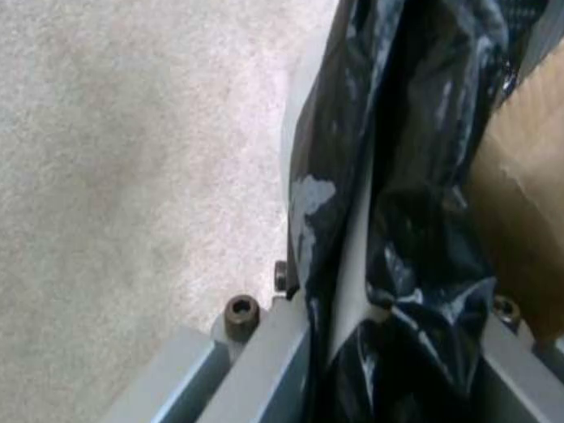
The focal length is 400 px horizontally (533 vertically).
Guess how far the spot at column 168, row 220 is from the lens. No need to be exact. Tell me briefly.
I'd estimate 46 centimeters.
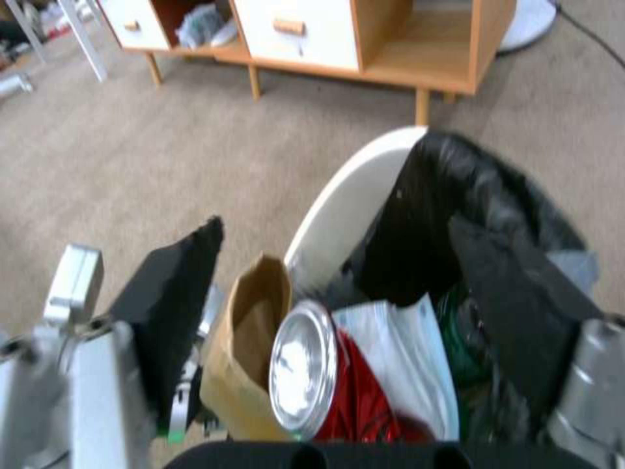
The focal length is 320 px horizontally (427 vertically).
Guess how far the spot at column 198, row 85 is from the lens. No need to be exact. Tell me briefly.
I'd estimate 154 centimeters.
